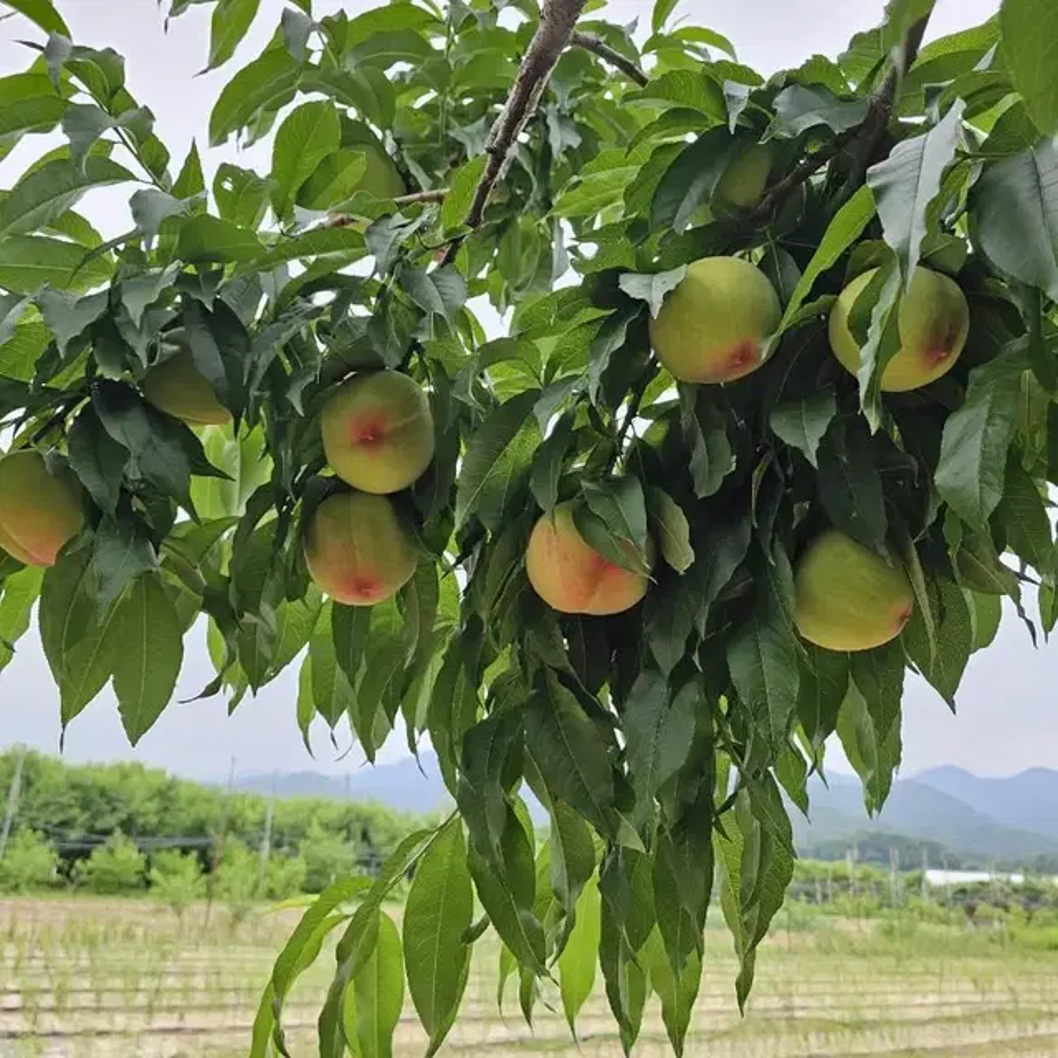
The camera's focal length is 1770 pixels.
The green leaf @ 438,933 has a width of 36 millimetres.
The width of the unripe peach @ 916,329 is 70 millimetres.
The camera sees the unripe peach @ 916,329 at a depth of 864 millimetres.
